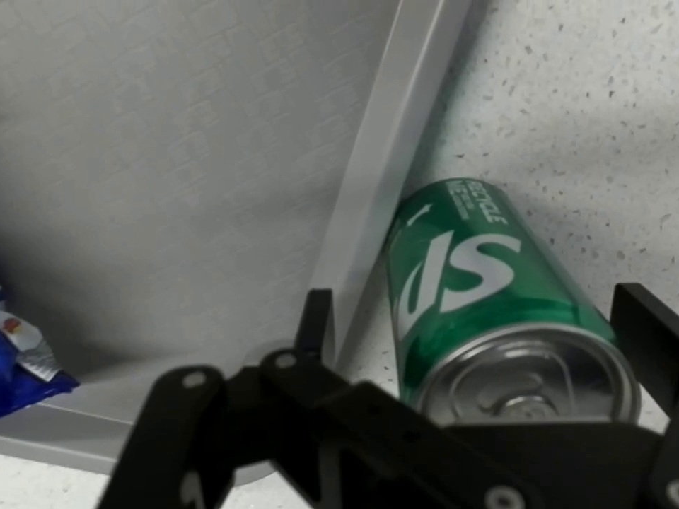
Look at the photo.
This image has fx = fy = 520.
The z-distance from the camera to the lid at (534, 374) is 12 cm.
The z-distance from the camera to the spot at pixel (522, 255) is 13 cm.
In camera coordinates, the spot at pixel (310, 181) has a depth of 20 cm.
